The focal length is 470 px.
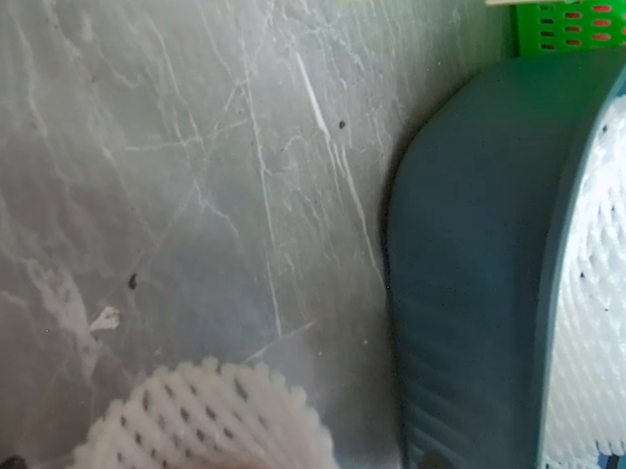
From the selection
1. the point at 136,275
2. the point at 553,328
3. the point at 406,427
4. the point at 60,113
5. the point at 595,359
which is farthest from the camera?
the point at 406,427

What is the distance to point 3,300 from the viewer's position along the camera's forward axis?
0.271 ft

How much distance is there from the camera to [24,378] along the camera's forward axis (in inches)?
3.52

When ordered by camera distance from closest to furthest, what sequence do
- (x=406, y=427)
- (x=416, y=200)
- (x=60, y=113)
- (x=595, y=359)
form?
1. (x=60, y=113)
2. (x=416, y=200)
3. (x=595, y=359)
4. (x=406, y=427)

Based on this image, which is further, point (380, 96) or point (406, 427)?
point (406, 427)

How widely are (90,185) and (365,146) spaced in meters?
0.11

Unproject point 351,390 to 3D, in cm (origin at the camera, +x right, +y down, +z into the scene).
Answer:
(1.5, 6.3, 21.3)

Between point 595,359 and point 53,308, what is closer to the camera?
point 53,308

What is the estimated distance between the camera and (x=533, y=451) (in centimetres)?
19.5

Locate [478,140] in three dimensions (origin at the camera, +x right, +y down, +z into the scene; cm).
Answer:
(6.0, -3.3, 18.9)

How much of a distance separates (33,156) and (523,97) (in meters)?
0.18

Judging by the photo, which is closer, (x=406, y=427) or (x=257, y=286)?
(x=257, y=286)

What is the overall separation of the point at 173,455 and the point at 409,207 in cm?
12.5

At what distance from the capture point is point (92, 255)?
0.10 metres

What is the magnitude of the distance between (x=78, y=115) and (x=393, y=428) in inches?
8.88

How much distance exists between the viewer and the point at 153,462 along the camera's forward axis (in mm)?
104

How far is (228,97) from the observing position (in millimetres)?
122

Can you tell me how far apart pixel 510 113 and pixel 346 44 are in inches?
2.86

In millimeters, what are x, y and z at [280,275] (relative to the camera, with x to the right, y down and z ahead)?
(-12, 12, 155)

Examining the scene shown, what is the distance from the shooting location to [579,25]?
25.9 centimetres

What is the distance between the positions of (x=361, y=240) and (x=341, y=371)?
52 mm

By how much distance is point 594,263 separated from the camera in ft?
0.69

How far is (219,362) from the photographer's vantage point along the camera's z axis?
0.452 ft
